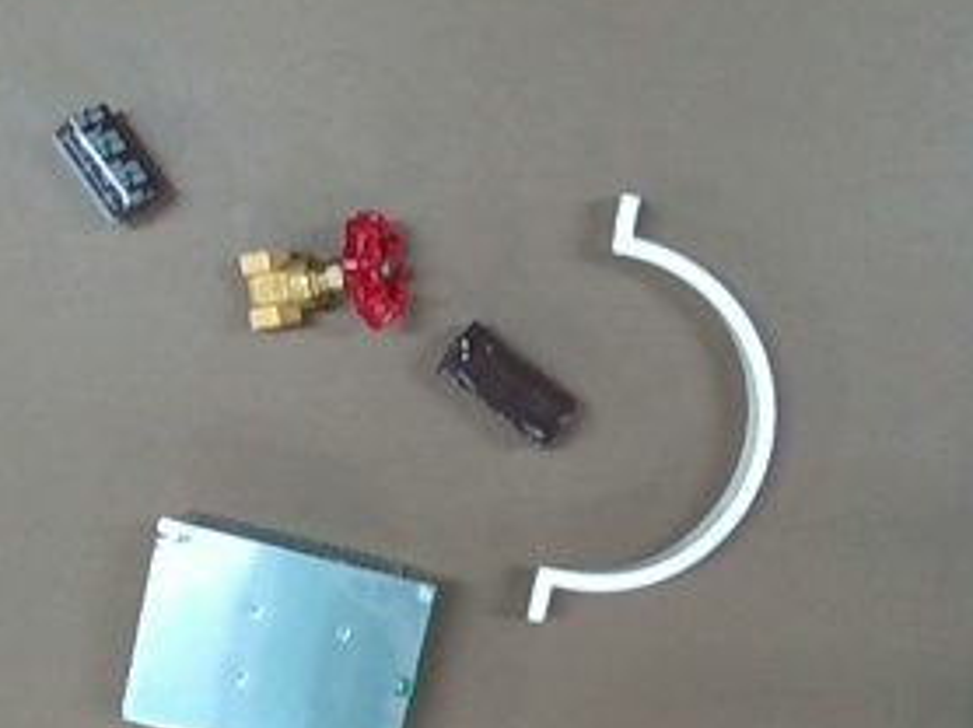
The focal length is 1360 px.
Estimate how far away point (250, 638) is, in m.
0.62
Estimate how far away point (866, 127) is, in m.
0.61
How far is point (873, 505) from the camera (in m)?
0.64
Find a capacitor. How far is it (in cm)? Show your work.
Position in the image: (505, 379)
Edges: (457, 343), (561, 426)
Apparent size = sqrt((561 - 457)^2 + (426 - 343)^2) = 133 px
Physical size ≈ 6.0 cm
Depth = focal length * physical size / apparent size = 1360 * 6.0 / 133 = 61.4 cm
